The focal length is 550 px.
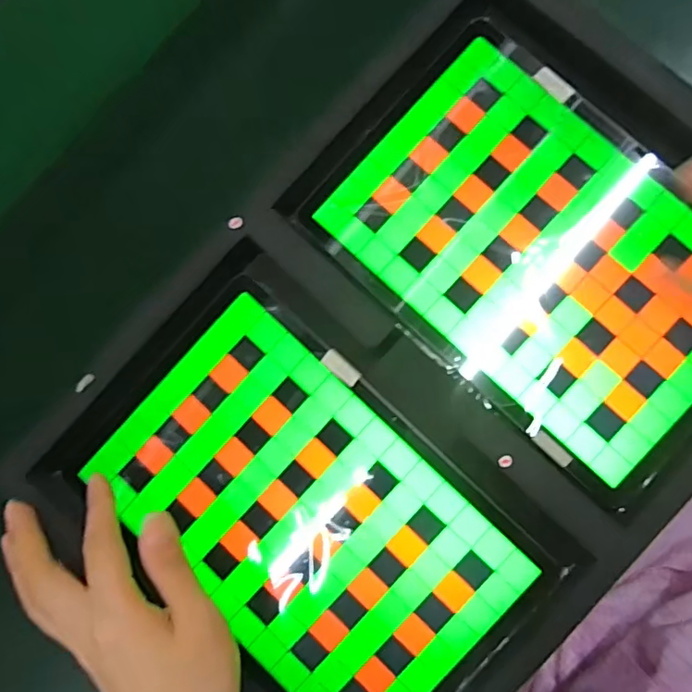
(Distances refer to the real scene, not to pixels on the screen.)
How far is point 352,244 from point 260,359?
0.283ft

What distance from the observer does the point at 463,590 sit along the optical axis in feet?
0.940

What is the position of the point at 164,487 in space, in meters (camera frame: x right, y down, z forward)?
(-0.102, 0.085, 0.338)

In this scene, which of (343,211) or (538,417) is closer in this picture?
(538,417)

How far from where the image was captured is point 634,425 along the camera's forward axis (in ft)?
0.901

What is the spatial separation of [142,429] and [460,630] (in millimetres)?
218

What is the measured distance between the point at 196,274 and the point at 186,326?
31 mm

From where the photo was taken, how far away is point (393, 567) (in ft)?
0.976

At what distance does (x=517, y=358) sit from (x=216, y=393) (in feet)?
0.578

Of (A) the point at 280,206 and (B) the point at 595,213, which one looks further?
(A) the point at 280,206

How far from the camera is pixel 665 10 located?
98.6 centimetres

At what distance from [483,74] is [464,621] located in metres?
0.315

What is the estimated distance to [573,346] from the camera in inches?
11.41

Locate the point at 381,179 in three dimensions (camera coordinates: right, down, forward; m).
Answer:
(0.025, -0.097, 0.334)

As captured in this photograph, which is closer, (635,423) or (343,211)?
(635,423)

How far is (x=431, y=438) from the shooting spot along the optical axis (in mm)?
304

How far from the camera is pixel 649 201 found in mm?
288

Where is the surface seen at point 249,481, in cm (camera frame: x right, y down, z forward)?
(-5.3, 8.0, 32.6)

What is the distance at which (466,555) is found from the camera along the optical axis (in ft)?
0.944

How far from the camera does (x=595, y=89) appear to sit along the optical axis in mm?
307

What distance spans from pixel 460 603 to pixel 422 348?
0.477 feet
